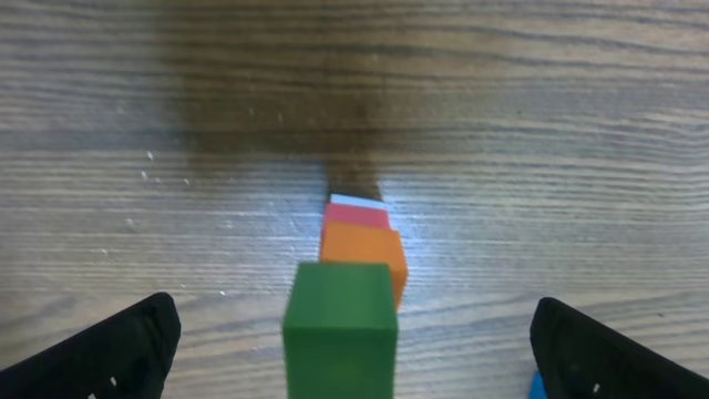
If I drew a straight line from the orange cube at (371, 254) to the point at (161, 108), how long would it be (inches)? Roughly is fine. Format: JSON
Answer: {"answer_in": 5}
At what distance from the camera does the green cube at (340, 326) appear (inches)? Roughly is fine. Format: JSON
Answer: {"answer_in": 3}
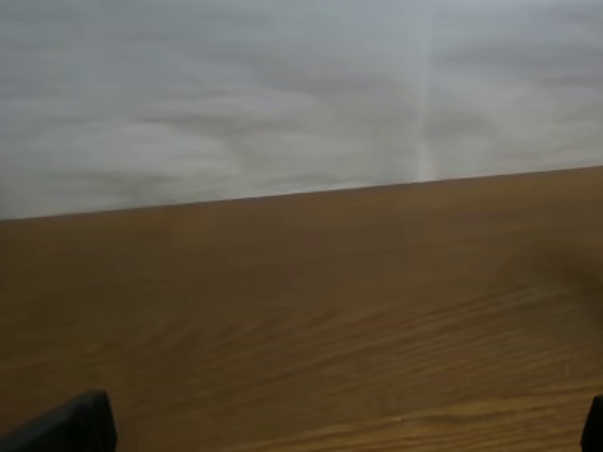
If I drew a straight line from the point at (361, 152) to the point at (445, 23), how long would it be (inches)? Roughly is fine. Format: JSON
Answer: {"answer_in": 7}
At what distance from the camera does the point at (484, 109) appear (inches)? Roughly is fine. Format: JSON
Answer: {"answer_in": 25}
